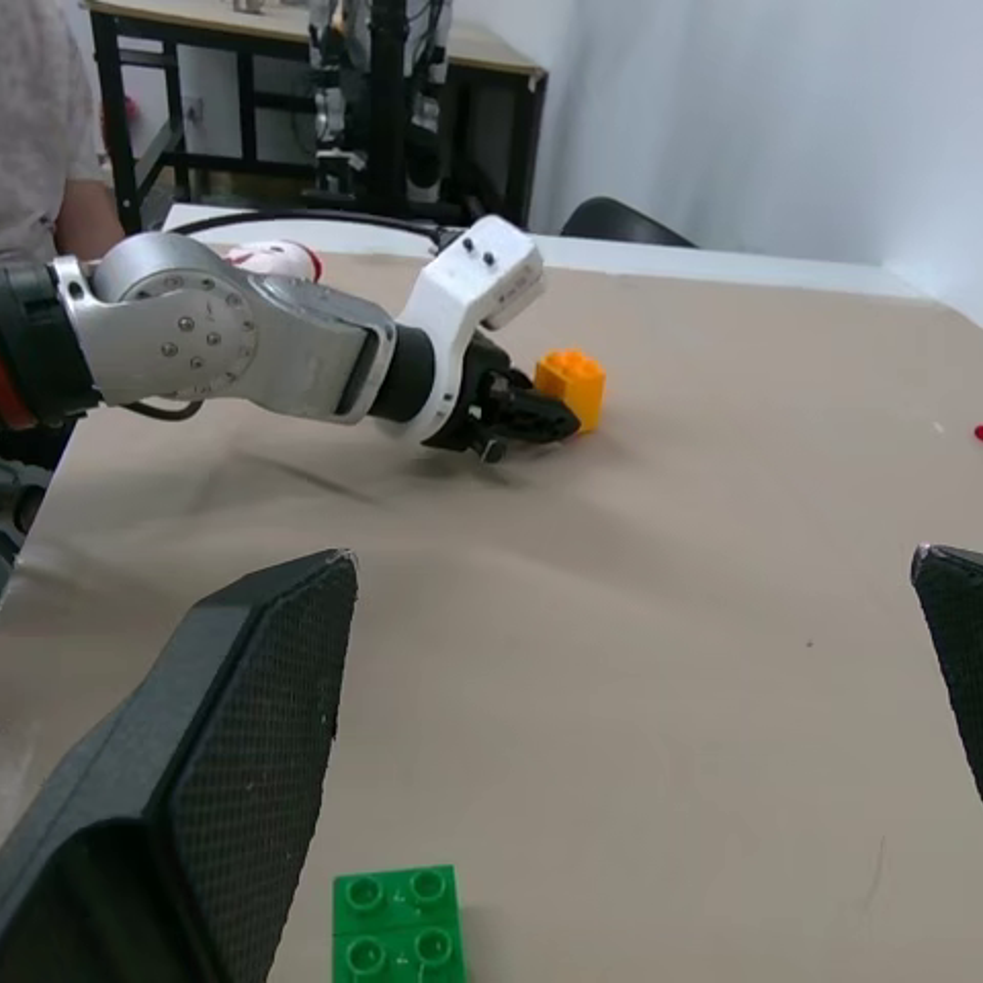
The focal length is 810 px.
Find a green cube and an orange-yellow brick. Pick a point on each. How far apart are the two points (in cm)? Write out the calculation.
Green cube: pixel (398, 916), depth ≈ 19.8 cm
Orange-yellow brick: pixel (572, 377), depth ≈ 46.6 cm
Difference across the image ≈ 17.7 cm
Depth difference = 46.6 - 19.8 = 26.8 cm
Total distance = sqrt(difference across the image^2 + depth difference^2) = sqrt(17.7^2 + 26.8^2) = 32.1 cm
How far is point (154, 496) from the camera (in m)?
0.38
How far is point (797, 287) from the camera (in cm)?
82.0
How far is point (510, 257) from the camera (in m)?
0.41
